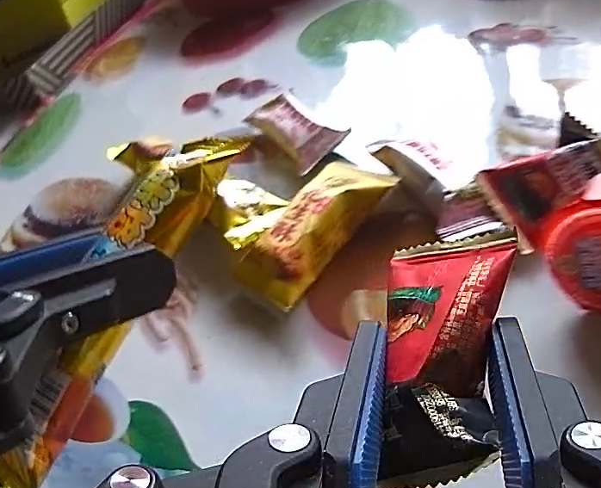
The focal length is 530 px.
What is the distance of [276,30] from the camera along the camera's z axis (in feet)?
1.286

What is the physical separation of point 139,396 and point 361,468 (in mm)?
153

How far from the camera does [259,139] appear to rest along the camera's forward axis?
11.62 inches

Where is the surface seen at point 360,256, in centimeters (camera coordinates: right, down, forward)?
(2.5, 0.5, 21.8)

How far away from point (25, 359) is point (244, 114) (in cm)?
24.4

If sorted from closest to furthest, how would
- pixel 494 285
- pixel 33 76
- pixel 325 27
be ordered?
pixel 494 285 → pixel 325 27 → pixel 33 76

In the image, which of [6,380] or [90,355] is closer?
[6,380]

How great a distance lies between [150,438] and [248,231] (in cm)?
9.5

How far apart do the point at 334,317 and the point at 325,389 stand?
106mm

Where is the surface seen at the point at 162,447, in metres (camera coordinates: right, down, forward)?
(-0.056, 0.077, 0.189)

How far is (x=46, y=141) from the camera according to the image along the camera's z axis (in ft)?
1.273

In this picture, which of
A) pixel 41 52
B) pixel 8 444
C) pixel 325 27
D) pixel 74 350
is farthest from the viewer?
pixel 41 52

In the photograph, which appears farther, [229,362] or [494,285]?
[229,362]

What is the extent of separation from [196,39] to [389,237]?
0.300m

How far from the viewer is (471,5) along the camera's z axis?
1.109 ft

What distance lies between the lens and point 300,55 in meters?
0.352

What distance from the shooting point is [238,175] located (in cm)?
27.9

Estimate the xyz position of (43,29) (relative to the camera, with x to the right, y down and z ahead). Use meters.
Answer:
(-0.287, -0.213, 0.486)

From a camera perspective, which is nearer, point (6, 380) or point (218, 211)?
point (6, 380)

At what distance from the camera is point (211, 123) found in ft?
1.066

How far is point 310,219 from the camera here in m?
0.212

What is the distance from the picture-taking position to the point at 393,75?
30.1 centimetres

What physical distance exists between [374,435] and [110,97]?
1.256ft
